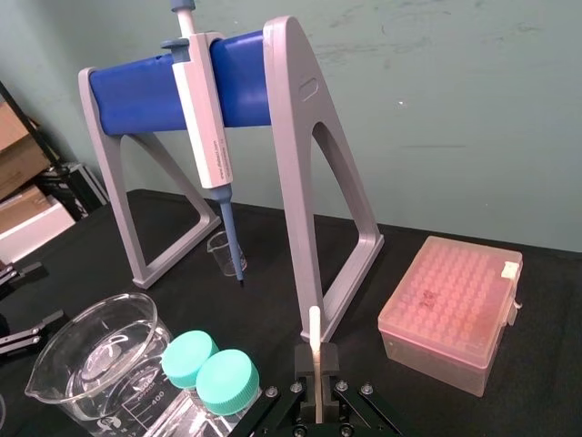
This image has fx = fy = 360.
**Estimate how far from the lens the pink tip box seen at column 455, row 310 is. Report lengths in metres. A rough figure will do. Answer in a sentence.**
That's 0.28 m.

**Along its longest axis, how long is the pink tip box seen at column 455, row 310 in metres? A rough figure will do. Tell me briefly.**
Looks like 0.12 m.

